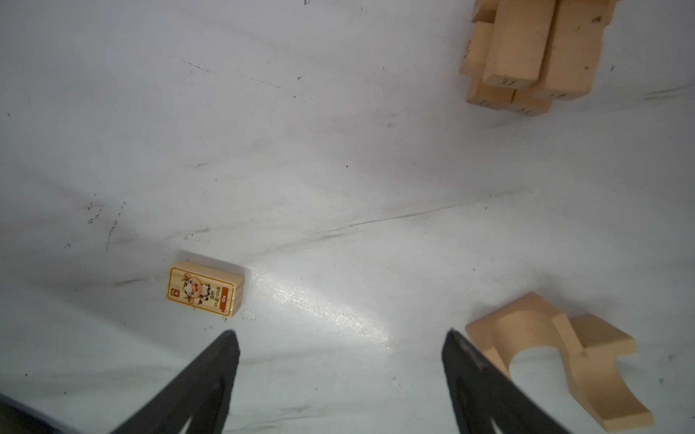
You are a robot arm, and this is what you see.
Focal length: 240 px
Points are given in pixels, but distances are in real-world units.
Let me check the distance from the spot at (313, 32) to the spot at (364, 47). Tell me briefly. About 4.1 cm.
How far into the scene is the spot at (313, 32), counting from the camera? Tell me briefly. 18.8 cm or so.
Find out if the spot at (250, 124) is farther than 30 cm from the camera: no
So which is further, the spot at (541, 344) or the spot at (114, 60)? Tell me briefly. The spot at (114, 60) is farther.
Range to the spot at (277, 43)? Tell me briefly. 19.2 cm or so.
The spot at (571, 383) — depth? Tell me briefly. 18.8 cm, roughly.
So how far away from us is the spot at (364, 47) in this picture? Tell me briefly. The spot at (364, 47) sits about 18.5 cm away.
